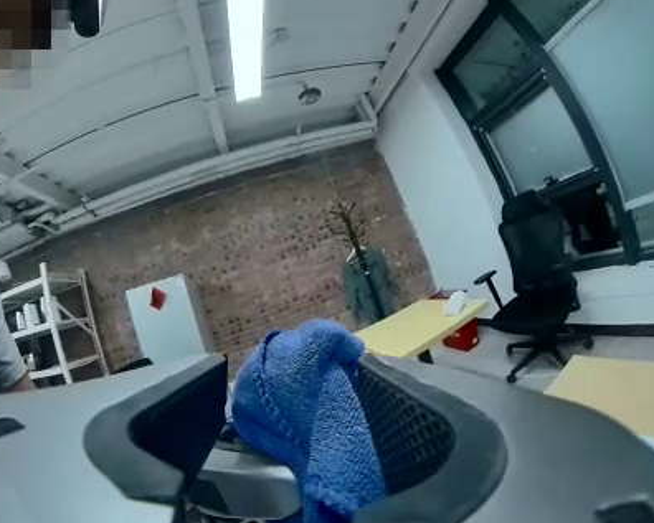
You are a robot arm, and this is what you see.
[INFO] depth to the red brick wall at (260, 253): 2.65 m
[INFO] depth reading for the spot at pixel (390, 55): 2.07 m
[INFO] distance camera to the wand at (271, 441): not visible
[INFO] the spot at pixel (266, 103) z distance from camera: 2.18 m
